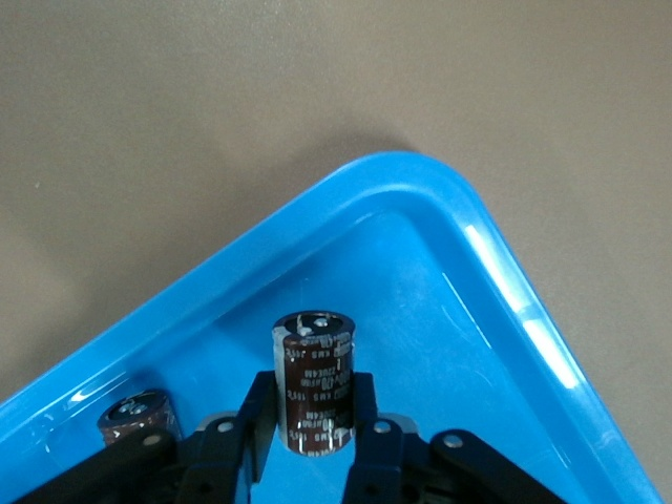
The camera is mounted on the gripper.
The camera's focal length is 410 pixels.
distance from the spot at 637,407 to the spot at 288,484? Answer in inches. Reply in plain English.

6.8 in or so.

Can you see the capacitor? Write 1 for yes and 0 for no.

1

